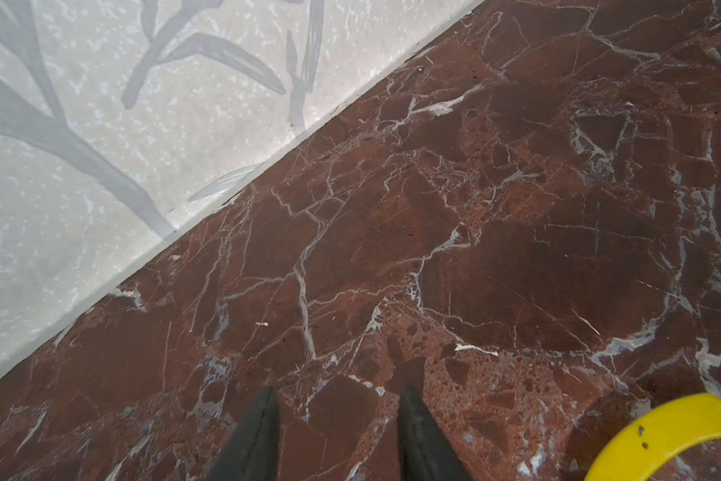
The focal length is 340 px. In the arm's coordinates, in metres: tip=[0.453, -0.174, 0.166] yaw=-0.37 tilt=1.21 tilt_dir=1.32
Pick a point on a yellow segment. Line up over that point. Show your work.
Yellow segment: at (691, 419)
Spot straight below the gripper: (412, 475)
Offset right in the picture ≈ 0.142 m
Offset up in the picture ≈ 0.013 m
Picture right, in the arm's axes = (cos(yaw), sin(yaw)) = (cos(-0.37), sin(-0.37)) = (0.932, -0.362)
Picture up, in the arm's axes = (-sin(yaw), cos(yaw)) = (0.362, 0.932)
Move = offset right × picture right + offset up × picture up = 0.142 × (0.932, -0.362) + 0.013 × (0.362, 0.932) = (0.137, -0.039) m
Target = tip + move = (0.453, -0.174) + (0.137, -0.039) = (0.590, -0.213) m
Length of the move = √(0.137² + (-0.039)²) = 0.142 m
Lined up already (within 0.02 m)? 0.142 ≥ 0.02, so no
